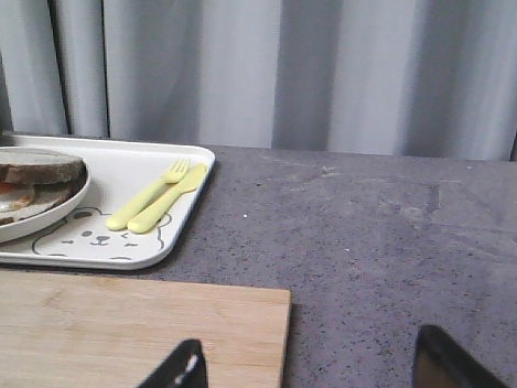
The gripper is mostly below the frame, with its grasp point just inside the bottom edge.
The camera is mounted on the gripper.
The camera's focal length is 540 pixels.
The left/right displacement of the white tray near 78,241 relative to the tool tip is 21.2 cm left.
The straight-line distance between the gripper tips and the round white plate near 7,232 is 44.9 cm.
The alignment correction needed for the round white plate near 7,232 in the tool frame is 26.6 cm left and 10.4 cm down.
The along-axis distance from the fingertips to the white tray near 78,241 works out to 36.3 cm.
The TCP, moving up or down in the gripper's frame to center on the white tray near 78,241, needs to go 12.0 cm down.
